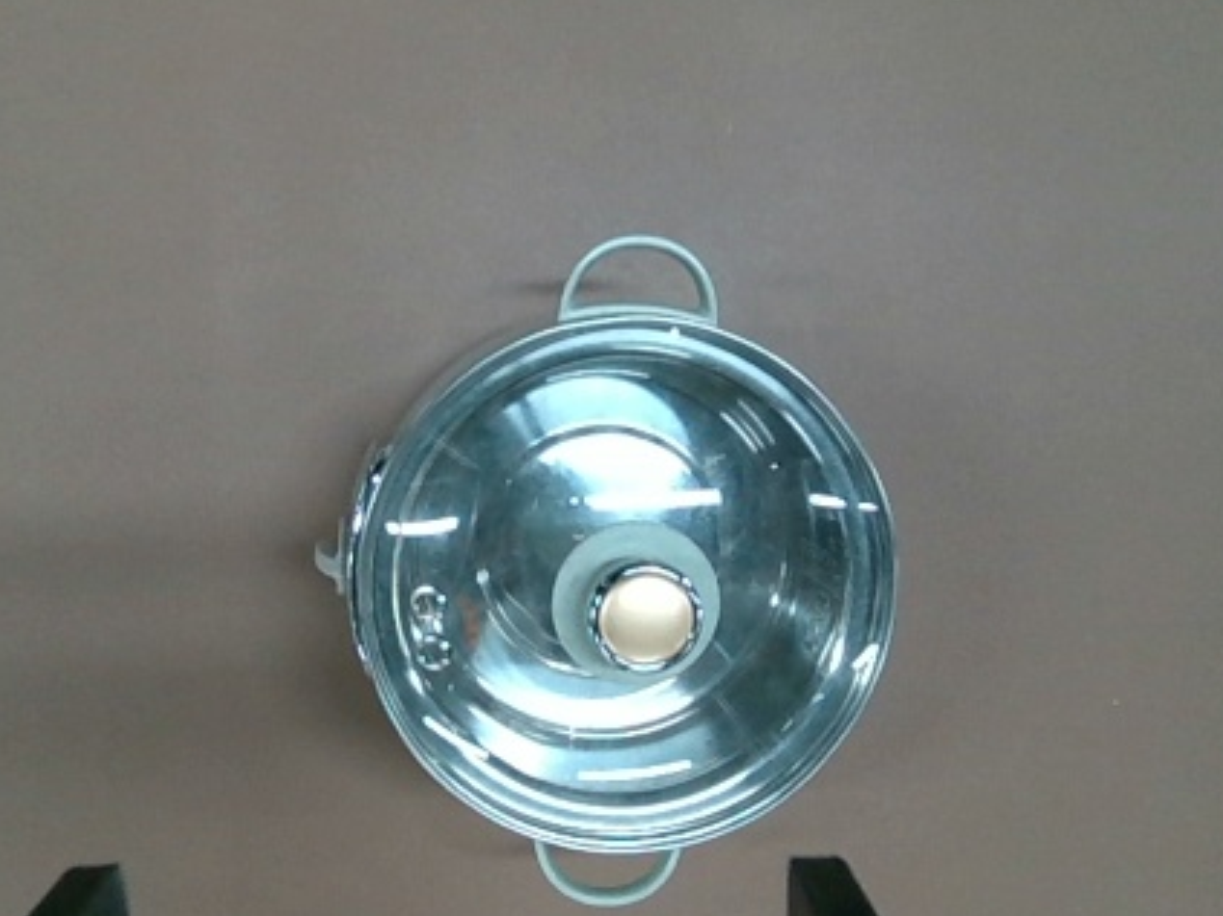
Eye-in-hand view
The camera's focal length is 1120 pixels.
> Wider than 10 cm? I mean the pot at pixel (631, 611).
Yes
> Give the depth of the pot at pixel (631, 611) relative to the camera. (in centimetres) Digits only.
44.5
